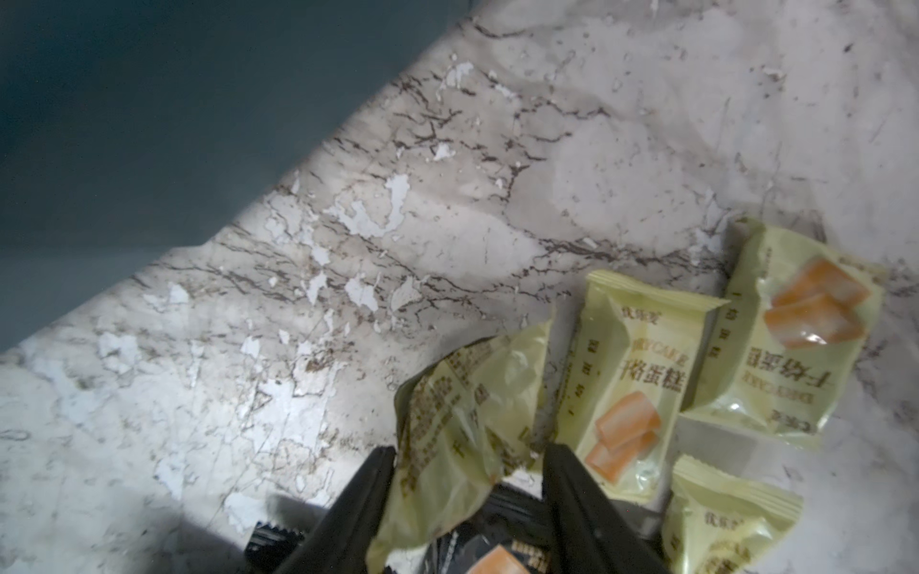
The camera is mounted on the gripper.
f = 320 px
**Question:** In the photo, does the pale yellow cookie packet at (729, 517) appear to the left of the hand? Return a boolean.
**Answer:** false

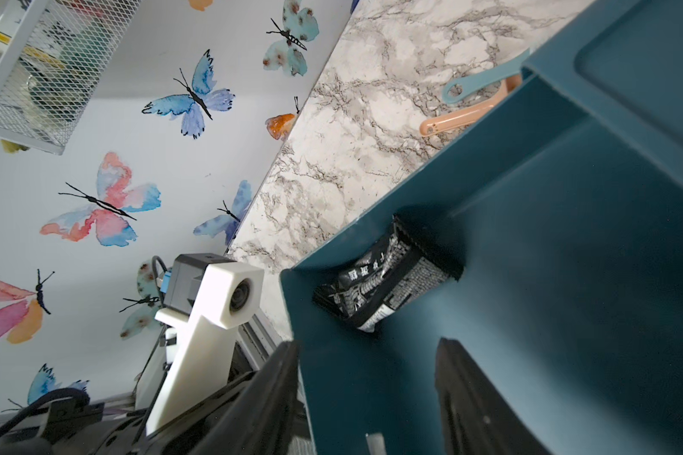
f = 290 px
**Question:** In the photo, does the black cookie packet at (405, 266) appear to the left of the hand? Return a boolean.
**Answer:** false

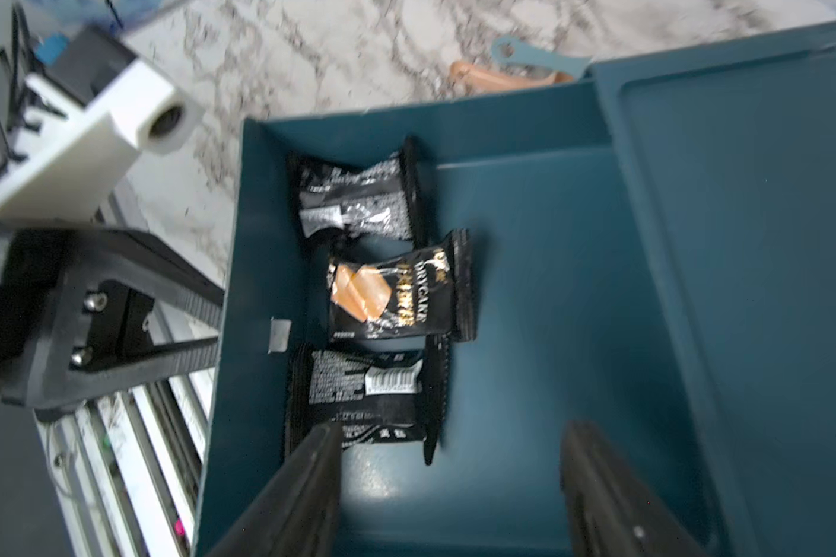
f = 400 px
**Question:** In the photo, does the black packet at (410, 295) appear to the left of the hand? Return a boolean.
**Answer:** true

